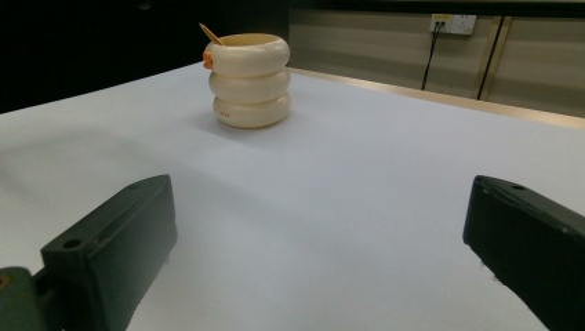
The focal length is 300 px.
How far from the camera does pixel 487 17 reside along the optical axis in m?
1.197

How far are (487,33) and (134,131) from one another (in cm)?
139.9

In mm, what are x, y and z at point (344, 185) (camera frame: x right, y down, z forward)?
(47, 19, 271)

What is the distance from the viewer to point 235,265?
201mm

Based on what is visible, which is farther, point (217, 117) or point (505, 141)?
point (217, 117)

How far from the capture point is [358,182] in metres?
0.273

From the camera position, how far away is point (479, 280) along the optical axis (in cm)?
18.3

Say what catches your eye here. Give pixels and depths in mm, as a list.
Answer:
- cup (250, 82): 342 mm
- thin orange-tipped stick (207, 33): 350 mm

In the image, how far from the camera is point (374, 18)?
1441 millimetres

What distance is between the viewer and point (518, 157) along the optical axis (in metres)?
0.295

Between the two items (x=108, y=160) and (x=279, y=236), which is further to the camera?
(x=108, y=160)

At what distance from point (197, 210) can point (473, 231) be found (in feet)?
0.696

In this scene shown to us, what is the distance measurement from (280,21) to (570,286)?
1.436 m

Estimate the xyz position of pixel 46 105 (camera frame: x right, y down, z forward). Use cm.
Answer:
(-40.2, -9.7, 48.6)

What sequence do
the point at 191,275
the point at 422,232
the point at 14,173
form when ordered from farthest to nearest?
1. the point at 14,173
2. the point at 422,232
3. the point at 191,275

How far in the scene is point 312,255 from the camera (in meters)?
0.205

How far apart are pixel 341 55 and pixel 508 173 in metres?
1.484

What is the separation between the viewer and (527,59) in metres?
1.192
